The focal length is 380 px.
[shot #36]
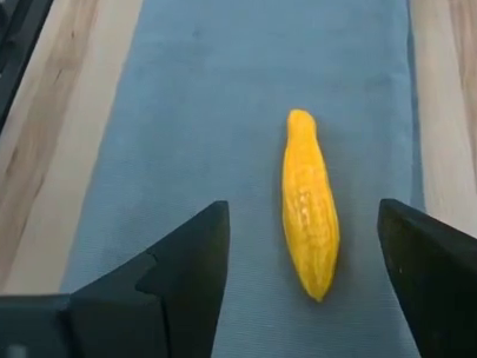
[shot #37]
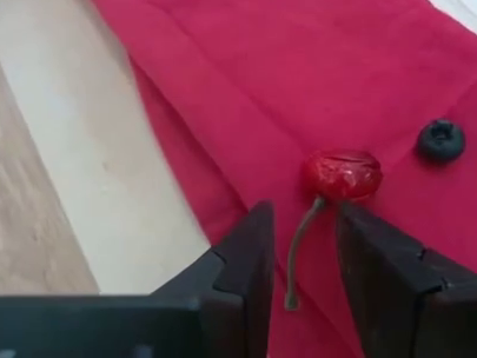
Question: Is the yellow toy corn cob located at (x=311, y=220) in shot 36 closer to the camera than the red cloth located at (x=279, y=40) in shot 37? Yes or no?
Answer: yes

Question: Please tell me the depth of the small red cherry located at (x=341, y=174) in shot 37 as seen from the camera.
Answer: approx. 5 in

